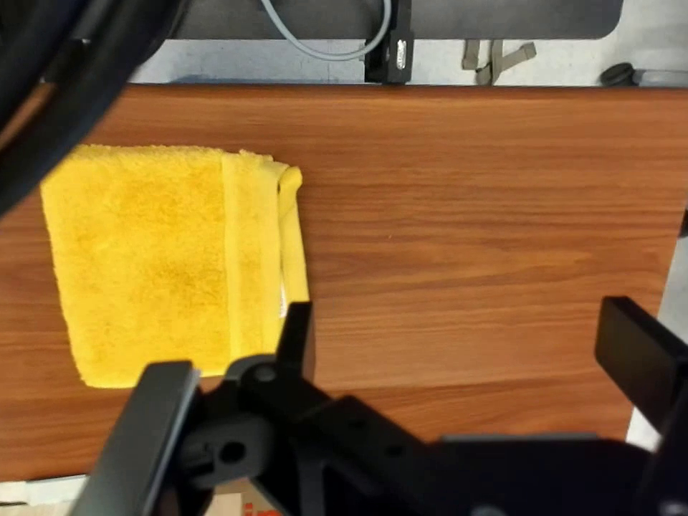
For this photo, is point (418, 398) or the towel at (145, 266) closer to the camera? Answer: the towel at (145, 266)
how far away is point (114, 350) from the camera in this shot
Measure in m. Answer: 0.377 m
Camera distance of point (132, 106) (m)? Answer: 0.351 m
